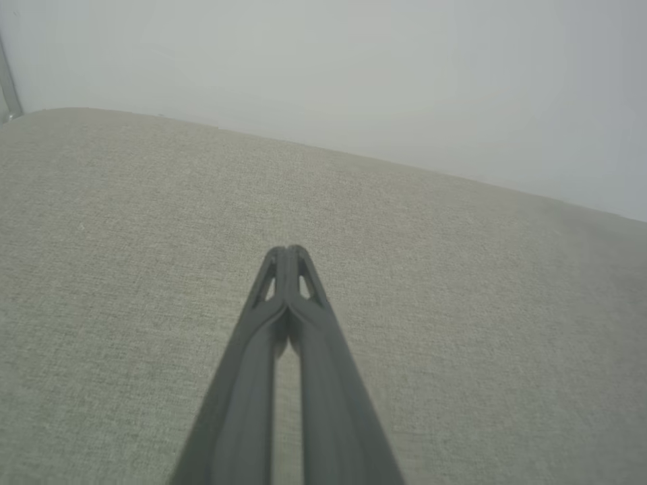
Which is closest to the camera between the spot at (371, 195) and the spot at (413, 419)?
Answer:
the spot at (413, 419)
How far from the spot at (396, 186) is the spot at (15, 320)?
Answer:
approx. 367 millimeters
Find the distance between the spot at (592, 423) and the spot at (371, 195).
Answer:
approx. 257 millimeters
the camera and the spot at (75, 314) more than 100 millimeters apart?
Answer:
yes
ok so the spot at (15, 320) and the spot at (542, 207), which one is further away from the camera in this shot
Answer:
the spot at (542, 207)
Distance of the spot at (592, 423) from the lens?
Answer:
approx. 223 millimeters
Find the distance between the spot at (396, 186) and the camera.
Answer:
approx. 403 millimeters
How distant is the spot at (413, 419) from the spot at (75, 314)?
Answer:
approx. 207 millimeters
